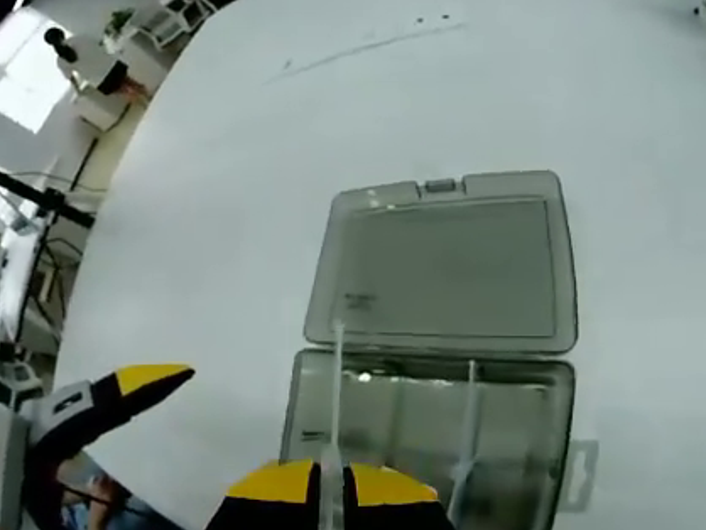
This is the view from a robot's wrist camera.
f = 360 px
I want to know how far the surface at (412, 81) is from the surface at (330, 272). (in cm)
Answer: Approx. 22.4 centimeters
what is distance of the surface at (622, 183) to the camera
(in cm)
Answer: Approx. 20.0 centimeters
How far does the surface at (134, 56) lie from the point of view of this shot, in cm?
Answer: Approx. 261.2 centimeters
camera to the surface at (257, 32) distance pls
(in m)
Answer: Approx. 0.584 meters
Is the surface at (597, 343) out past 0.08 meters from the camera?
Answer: Yes
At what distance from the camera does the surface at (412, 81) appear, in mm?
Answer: Approx. 327 millimeters
